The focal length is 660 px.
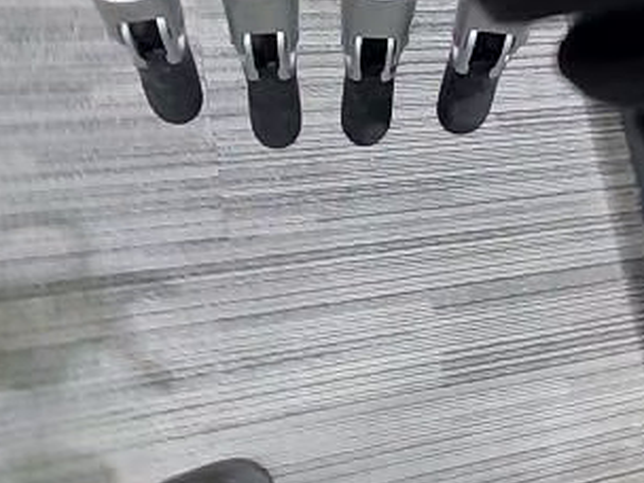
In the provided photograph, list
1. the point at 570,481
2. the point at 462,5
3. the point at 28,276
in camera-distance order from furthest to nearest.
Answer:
the point at 570,481 → the point at 28,276 → the point at 462,5

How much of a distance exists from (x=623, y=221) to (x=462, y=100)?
0.538 metres

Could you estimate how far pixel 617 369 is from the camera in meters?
0.619

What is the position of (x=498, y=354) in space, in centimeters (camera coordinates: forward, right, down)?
(59.3, 15.7, 10.0)

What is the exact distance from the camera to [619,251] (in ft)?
2.093

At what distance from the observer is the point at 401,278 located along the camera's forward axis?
583 mm

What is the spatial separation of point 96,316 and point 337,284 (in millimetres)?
197

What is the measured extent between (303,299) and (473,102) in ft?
1.317

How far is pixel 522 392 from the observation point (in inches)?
23.36

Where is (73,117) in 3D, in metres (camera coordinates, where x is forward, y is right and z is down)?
(0.537, -0.203, -0.102)

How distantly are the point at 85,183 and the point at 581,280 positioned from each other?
0.450m

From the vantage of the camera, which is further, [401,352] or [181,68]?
[401,352]

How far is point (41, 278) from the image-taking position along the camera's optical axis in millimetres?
514

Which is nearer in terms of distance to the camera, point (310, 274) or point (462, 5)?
point (462, 5)

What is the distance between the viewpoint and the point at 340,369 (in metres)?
0.558

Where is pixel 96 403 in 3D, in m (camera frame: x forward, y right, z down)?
(0.511, -0.172, 0.123)

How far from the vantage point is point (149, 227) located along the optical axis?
21.21 inches

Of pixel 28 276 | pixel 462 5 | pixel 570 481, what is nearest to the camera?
pixel 462 5

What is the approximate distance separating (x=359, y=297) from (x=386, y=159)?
0.418 ft

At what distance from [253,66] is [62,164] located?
16.49 inches

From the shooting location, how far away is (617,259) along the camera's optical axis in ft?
2.087

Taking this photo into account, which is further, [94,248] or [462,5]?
[94,248]

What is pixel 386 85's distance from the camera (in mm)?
170
